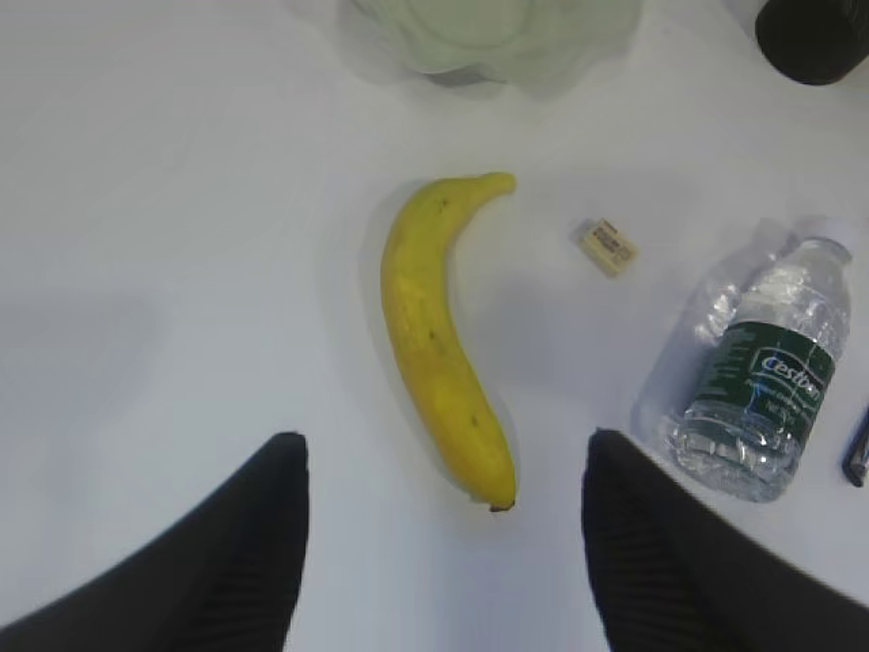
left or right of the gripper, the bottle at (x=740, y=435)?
I'd say right.
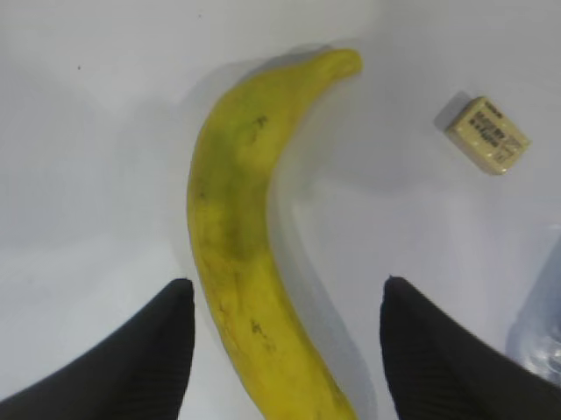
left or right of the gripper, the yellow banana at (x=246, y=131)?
I'd say left.
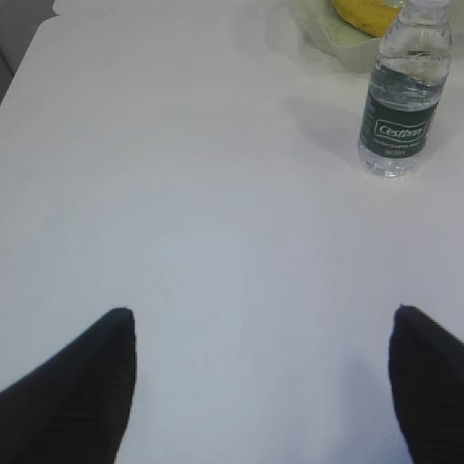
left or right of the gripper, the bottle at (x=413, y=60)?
I'd say right.
